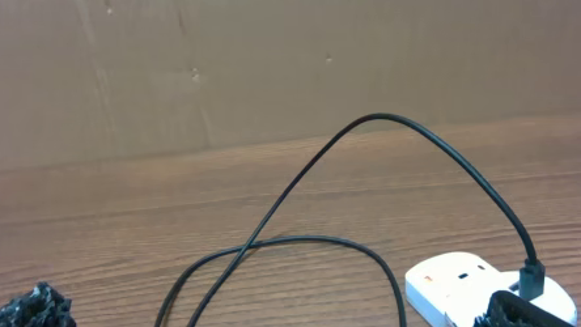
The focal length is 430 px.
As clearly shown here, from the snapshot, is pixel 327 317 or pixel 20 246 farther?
pixel 20 246

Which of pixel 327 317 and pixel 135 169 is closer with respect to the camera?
pixel 327 317

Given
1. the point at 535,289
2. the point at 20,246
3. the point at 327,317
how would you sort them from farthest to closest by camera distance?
the point at 20,246, the point at 327,317, the point at 535,289

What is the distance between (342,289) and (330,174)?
195 mm

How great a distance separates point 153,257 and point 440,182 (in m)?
0.316

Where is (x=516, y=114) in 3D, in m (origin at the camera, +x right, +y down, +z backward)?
(0.317, -0.069, -0.599)

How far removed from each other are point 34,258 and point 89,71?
287mm

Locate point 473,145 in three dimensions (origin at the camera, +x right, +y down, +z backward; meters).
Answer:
(0.230, -0.022, -0.538)

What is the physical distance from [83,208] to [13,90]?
9.76 inches

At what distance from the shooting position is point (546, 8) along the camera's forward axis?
0.539m

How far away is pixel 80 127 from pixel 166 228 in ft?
0.956

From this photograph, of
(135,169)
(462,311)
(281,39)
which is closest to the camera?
(462,311)

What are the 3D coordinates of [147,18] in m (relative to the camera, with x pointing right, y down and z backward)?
(-0.197, -0.199, -0.575)

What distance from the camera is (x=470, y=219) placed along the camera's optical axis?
409 millimetres

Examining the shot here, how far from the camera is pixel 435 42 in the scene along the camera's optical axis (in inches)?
22.25

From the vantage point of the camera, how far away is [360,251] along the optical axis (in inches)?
15.34

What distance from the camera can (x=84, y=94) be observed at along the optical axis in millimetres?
626

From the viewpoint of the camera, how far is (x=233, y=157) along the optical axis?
1.995 feet

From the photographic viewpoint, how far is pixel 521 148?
515 millimetres

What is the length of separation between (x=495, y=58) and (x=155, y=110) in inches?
19.07

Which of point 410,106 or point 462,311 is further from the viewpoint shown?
point 410,106

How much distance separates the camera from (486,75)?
0.580 metres

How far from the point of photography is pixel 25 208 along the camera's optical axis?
0.558 metres
